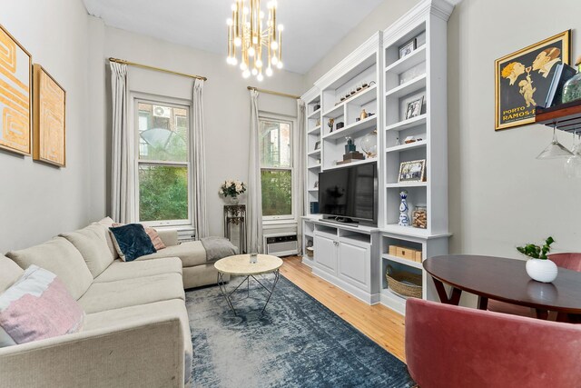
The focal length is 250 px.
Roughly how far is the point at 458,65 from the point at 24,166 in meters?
3.70

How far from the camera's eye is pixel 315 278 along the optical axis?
136 inches

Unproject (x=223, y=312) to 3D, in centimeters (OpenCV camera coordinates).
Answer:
(-66, 117, 246)

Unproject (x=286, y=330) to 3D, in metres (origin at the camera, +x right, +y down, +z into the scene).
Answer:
(-0.03, 1.16, 2.12)

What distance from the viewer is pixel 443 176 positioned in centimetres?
240

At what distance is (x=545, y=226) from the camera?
5.97 feet

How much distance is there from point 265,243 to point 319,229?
119cm

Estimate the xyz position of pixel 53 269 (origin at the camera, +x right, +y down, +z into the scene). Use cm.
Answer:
(-147, 47, 154)

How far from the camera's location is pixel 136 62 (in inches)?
145

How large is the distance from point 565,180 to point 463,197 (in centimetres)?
68

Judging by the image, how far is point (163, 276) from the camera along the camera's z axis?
2.20 meters

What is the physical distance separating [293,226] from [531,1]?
3.98 meters

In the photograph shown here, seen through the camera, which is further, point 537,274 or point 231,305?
point 231,305

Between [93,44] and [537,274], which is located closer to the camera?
[537,274]

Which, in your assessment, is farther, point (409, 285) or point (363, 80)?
point (363, 80)

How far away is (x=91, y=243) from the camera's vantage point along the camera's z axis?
222cm

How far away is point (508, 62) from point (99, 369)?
3194 mm

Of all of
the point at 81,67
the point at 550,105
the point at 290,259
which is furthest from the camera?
the point at 290,259

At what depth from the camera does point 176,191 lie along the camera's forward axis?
4.03 meters

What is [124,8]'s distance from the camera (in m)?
3.19

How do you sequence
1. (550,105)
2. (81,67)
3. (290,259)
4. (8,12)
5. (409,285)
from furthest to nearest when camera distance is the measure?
(290,259), (81,67), (409,285), (8,12), (550,105)

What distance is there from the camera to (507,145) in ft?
6.63

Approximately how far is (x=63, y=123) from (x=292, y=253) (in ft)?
12.1
